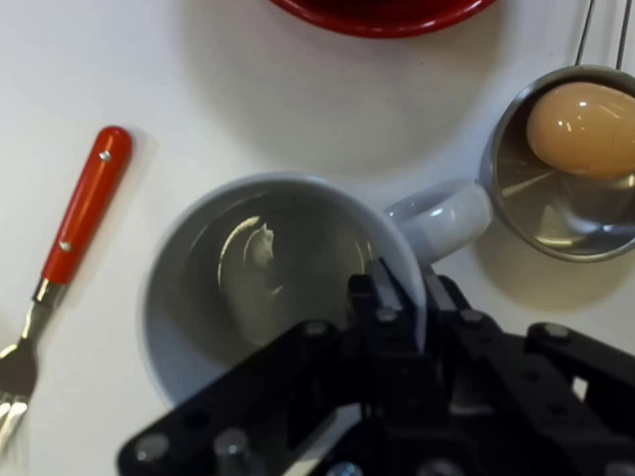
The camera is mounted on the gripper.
Edge to edge, the handle near (113, 145) spans 1.8 centimeters.
Between the handle near (113, 145) and the mug near (202, 309), the one closer to the camera is the mug.
A ruler laid along the handle near (113, 145) would read about 9.1 centimeters.
